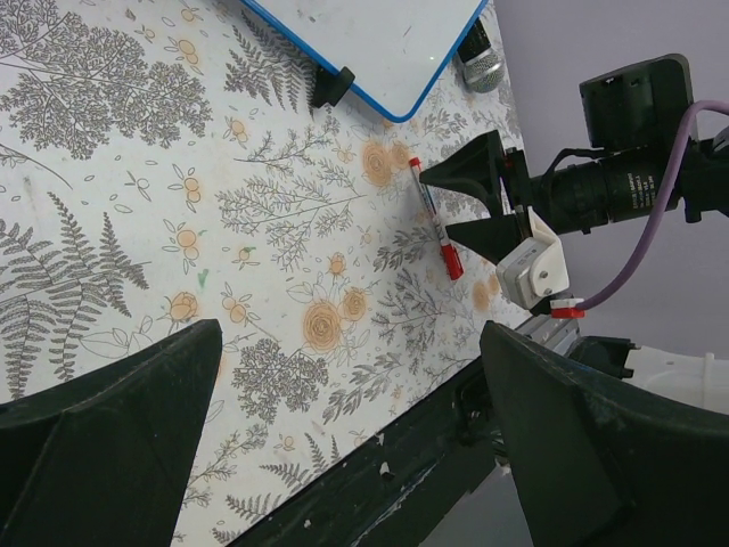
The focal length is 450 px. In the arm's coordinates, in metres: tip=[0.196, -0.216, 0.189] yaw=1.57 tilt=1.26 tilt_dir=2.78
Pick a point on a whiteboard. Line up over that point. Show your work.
Whiteboard: pixel (395, 45)
Going straight down, the gripper lands at: (143, 351)
Gap right in the image: about 0.153 m
Gap up in the image: about 0.264 m
Image right, in the arm's axes = (cos(yaw), sin(yaw)) = (cos(1.57), sin(1.57)) = (0.001, 1.000)
Image up, in the arm's axes = (-sin(yaw), cos(yaw)) = (-1.000, 0.001)
Move = gap right * image right + gap up * image up = 0.153 * (0.001, 1.000) + 0.264 * (-1.000, 0.001) = (-0.264, 0.153) m
Goal = tip + move = (0.196, -0.216) + (-0.264, 0.153) = (-0.068, -0.063) m
Distance to move = sqrt((-0.264)^2 + 0.153^2) = 0.305 m
Lined up to begin with (within 0.02 m)? 0.305 >= 0.02, so no
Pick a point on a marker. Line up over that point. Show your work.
Marker: pixel (453, 267)
Going straight down, the gripper lands at: (143, 351)
Gap right in the image: about 0.318 m
Gap up in the image: about 0.107 m
Image right, in the arm's axes = (cos(yaw), sin(yaw)) = (cos(1.57), sin(1.57)) = (0.001, 1.000)
Image up, in the arm's axes = (-sin(yaw), cos(yaw)) = (-1.000, 0.001)
Move = gap right * image right + gap up * image up = 0.318 * (0.001, 1.000) + 0.107 * (-1.000, 0.001) = (-0.107, 0.318) m
Goal = tip + move = (0.196, -0.216) + (-0.107, 0.318) = (0.089, 0.102) m
Distance to move = sqrt((-0.107)^2 + 0.318^2) = 0.336 m
Lined up to begin with (within 0.02 m)? 0.336 >= 0.02, so no
